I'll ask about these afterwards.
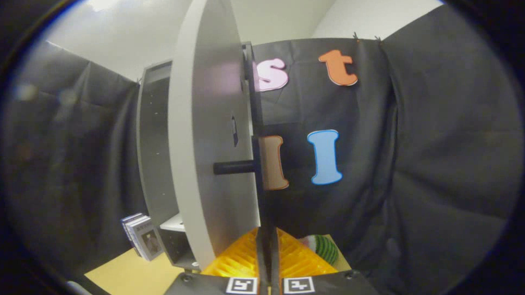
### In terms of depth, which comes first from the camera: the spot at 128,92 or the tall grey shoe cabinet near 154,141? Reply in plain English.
Comparing how far the spot at 128,92 and the tall grey shoe cabinet near 154,141 are from the camera, the nearer is the tall grey shoe cabinet near 154,141.

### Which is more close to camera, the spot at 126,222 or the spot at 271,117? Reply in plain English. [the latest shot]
In the comparison between the spot at 126,222 and the spot at 271,117, the closer to the camera is the spot at 126,222.

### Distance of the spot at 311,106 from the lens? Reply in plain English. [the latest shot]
The depth at the spot at 311,106 is 88.3 centimeters.

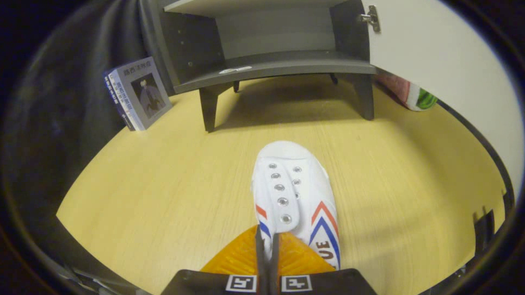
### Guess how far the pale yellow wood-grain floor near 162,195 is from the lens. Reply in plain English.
The distance between the lens and the pale yellow wood-grain floor near 162,195 is 23.5 centimeters.

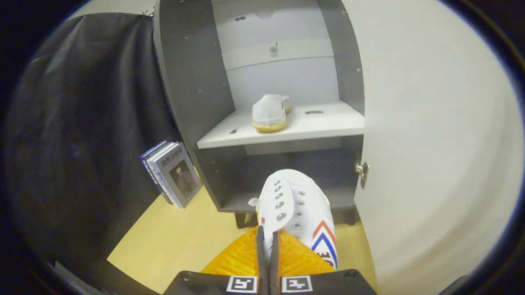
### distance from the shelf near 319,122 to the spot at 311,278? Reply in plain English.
A straight line from the shelf near 319,122 to the spot at 311,278 would be 31.7 centimeters long.

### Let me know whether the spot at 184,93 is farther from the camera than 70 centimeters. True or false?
False.

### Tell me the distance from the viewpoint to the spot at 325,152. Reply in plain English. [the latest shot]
The spot at 325,152 lies at roughly 57.1 centimeters from the camera.

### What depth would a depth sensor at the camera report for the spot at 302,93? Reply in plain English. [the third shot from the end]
The distance from the camera to the spot at 302,93 comes out to 89.8 centimeters.

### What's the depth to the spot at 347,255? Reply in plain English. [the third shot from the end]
The depth at the spot at 347,255 is 75.0 centimeters.

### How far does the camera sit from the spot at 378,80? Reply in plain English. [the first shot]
In camera coordinates, the spot at 378,80 has a depth of 73.9 centimeters.

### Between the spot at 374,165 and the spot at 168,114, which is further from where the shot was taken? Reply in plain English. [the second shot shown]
Comparing the spot at 374,165 and the spot at 168,114, the more distant object is the spot at 168,114.

